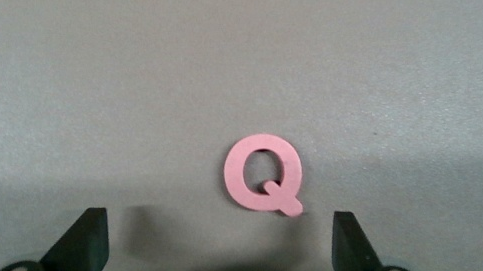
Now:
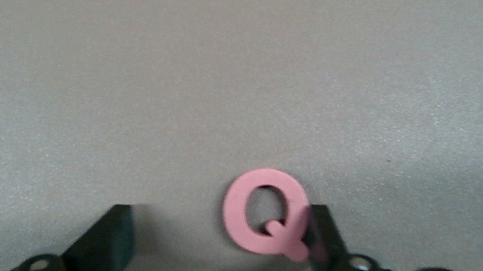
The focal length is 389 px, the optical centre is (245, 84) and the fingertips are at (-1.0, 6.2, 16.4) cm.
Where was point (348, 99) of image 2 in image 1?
[342, 74]
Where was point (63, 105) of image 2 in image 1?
[75, 62]
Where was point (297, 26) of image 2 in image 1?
[299, 1]
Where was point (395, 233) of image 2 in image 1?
[375, 200]
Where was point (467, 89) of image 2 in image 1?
[456, 72]
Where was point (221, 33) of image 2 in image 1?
[226, 4]
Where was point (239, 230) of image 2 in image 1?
[238, 190]
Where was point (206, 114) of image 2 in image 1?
[208, 79]
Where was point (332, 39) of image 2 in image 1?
[332, 16]
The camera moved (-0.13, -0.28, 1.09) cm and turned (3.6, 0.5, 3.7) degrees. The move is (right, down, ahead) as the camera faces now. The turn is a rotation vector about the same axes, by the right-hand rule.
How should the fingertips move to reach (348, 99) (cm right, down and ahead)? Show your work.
In image 1: (342, 74)
Lens distortion: small, but the point shifts too little to triangulate reliably
Depth by eye ≈ 16.9 cm
Right of the camera = (x − centre x) × depth / focal length = (348 − 245) × 16.9 / 389 = 4.5 cm
Down from the camera = (y − centre y) × depth / focal length = (99 − 84) × 16.9 / 389 = 0.7 cm
Offset = (right, down, depth) − fingertips = (4.5, 0.7, 16.9) − (-1.0, 6.2, 16.4) = (5.5, -5.5, 0.5) cm
Between the fingers? no
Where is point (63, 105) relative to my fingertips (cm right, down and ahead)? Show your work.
In image 1: (75, 62)
Lens distortion: small
With the camera's turn undone = (75, 62) rotated by (-3.6, -0.5, -3.7) degrees = (71, 98)
Disparity in x = 71 − 63 = 8 px, too small to triangulate
Depth by eye ≈ 16.1 cm
Right of the camera = (x − centre x) × depth / focal length = (63 − 245) × 16.1 / 389 = -7.5 cm
Down from the camera = (y − centre y) × depth / focal length = (105 − 84) × 16.1 / 389 = 0.9 cm
Offset = (right, down, depth) − fingertips = (-7.5, 0.9, 16.1) − (-1.0, 6.2, 16.4) = (-6.5, -5.3, -0.3) cm
Between the fingers? no
